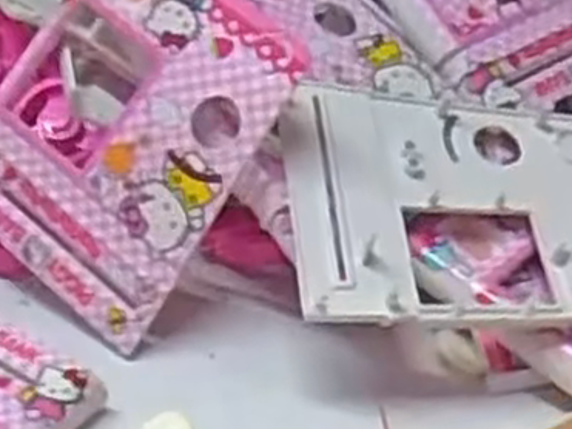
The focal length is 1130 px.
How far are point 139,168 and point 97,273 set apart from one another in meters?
0.047

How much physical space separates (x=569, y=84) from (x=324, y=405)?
0.201 metres

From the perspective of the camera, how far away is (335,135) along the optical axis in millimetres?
477

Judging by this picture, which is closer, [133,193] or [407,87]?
[133,193]

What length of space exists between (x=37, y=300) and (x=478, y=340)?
185mm

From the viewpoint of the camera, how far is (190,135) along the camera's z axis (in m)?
0.449

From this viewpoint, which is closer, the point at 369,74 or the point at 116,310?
the point at 116,310

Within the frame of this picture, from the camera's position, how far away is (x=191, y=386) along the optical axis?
1.470 feet

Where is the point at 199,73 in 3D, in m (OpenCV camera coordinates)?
(-0.034, -0.056, 0.450)

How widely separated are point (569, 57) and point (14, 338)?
287 millimetres

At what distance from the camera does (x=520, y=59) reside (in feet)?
1.741

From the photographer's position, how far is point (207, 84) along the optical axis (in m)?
0.449

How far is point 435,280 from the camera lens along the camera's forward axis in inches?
18.16

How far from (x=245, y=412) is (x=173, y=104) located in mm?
125

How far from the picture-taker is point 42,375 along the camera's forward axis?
0.419 m

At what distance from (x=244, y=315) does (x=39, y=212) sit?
9.7 centimetres

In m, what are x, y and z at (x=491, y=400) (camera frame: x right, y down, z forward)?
(0.080, 0.073, 0.449)

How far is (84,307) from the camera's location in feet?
1.515

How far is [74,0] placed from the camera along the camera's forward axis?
0.471m

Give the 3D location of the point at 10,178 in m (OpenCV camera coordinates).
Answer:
(-0.117, -0.015, 0.474)

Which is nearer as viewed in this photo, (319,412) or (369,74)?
(319,412)
